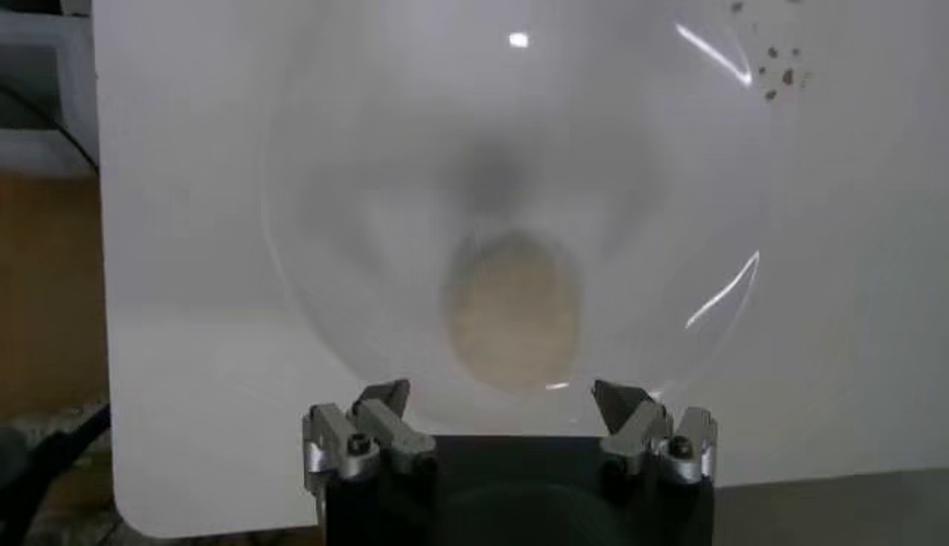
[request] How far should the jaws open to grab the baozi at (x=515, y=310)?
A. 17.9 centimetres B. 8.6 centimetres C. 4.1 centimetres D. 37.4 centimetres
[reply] B. 8.6 centimetres
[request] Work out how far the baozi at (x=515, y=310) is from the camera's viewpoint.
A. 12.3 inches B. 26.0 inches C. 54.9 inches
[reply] A. 12.3 inches
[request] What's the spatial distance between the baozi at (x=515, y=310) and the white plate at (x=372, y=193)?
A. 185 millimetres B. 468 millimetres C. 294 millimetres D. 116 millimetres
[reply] D. 116 millimetres
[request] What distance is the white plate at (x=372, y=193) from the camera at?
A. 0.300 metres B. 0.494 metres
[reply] A. 0.300 metres
